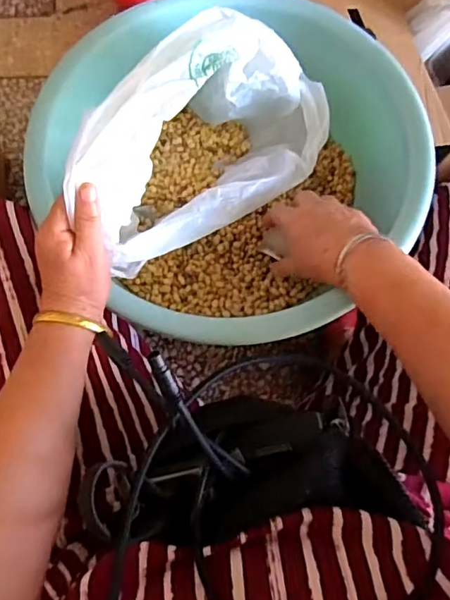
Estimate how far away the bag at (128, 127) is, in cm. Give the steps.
Endpoints: (68, 218), (288, 45)
True size ≈ 27.3 cm
Size in pixels = √((288 − 68)² + (218 − 45)²) = 280 px
Focal length ≈ 530 px
Depth = focal length × true size / size in pixels = 530 × 27.3 / 280 = 51.7 cm
